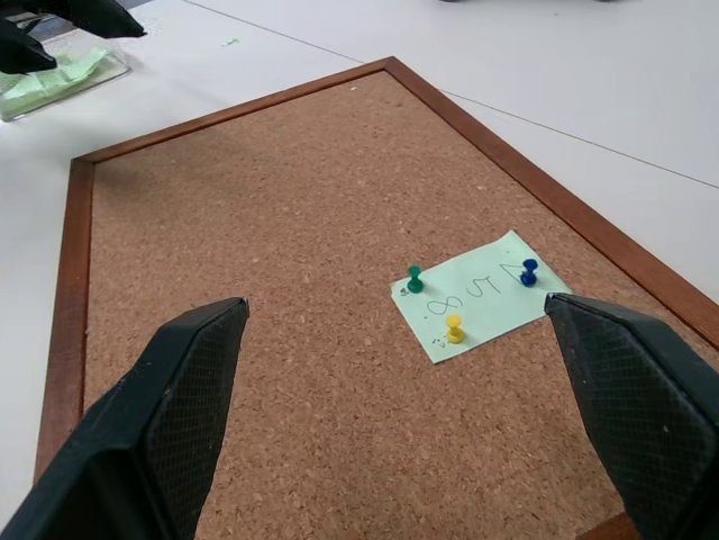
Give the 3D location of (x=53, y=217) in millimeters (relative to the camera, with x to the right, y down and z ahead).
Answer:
(-221, -40, 322)

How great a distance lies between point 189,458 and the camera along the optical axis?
69 mm

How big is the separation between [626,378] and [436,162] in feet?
0.764

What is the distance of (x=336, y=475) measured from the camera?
16.5 cm

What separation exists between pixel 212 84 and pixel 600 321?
0.452m

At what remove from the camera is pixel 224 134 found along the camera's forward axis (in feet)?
1.151

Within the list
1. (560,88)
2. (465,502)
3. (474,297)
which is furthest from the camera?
(560,88)

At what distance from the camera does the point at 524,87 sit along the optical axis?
351mm

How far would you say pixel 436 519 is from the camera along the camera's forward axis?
0.151 m

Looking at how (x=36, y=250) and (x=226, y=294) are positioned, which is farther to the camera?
(x=36, y=250)

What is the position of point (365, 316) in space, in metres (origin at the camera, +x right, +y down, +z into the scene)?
(0.006, 0.022, 0.212)

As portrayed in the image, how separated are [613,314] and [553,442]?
10.5 cm

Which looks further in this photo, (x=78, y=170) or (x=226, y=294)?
(x=78, y=170)

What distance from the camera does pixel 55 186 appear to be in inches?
13.91

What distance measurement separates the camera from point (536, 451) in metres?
0.162

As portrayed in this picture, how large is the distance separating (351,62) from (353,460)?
0.380m

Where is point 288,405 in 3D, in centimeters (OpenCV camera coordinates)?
(-2.7, 5.6, 18.7)

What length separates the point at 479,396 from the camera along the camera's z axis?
178 millimetres

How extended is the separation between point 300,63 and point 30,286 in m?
0.316

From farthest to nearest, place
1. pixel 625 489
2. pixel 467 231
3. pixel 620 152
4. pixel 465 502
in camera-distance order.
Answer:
pixel 620 152
pixel 467 231
pixel 465 502
pixel 625 489

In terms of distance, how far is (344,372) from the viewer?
0.194 meters

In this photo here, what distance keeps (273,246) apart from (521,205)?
0.143m

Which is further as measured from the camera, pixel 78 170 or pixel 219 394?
pixel 78 170
